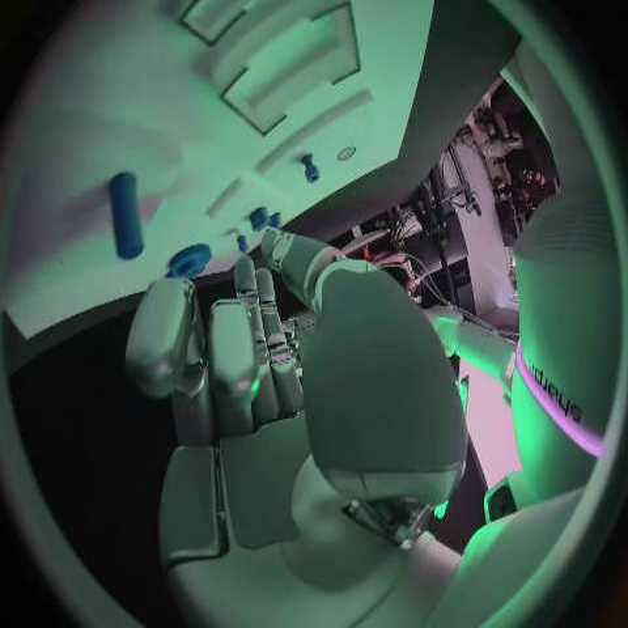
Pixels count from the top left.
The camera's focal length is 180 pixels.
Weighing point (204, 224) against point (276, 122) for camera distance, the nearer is point (276, 122).
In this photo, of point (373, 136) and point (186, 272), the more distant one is point (186, 272).
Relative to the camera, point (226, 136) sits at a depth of 88 mm.
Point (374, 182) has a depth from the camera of 300 mm.
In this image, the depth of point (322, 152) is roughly 147 mm.
